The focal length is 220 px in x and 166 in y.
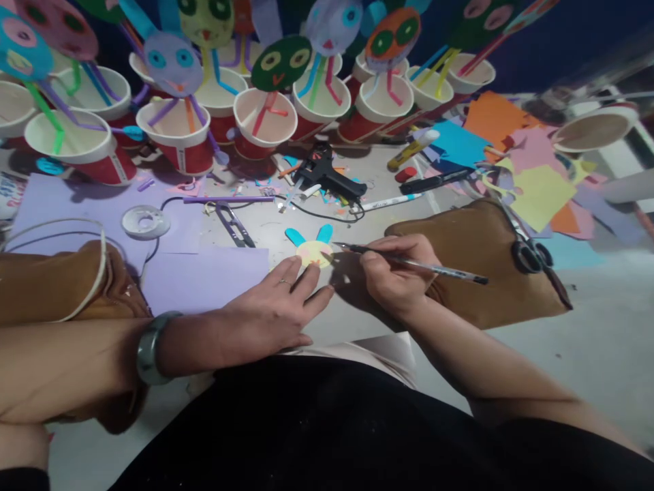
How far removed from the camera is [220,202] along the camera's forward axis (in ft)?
0.85

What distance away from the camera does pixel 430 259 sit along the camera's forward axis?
230mm

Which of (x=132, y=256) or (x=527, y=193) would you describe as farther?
(x=527, y=193)

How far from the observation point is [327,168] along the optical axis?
1.002 ft

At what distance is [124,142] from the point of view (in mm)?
225

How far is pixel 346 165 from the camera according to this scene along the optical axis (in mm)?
355

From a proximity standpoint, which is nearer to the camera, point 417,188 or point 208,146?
point 208,146

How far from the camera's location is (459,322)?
11.18 inches

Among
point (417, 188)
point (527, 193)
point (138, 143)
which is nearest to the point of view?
point (138, 143)

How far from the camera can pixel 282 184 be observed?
0.30 metres

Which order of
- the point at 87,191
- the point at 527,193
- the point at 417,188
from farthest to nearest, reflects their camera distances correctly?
1. the point at 527,193
2. the point at 417,188
3. the point at 87,191

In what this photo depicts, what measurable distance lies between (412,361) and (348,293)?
0.998 feet

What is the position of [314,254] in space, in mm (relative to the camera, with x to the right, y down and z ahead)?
(-18, 16, 298)

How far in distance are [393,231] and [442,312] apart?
0.14m

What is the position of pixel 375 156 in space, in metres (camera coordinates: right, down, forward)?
(0.072, -0.186, 0.376)

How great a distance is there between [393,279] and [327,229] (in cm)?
11.7

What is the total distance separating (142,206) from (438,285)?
403 millimetres

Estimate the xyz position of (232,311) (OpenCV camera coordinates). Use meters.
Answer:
(-0.083, 0.078, 0.180)

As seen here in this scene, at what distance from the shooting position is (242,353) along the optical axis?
0.16 meters

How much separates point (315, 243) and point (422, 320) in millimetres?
161

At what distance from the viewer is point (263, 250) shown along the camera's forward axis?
27.1cm

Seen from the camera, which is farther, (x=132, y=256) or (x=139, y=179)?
(x=139, y=179)

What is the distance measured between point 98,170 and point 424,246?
38.8 cm
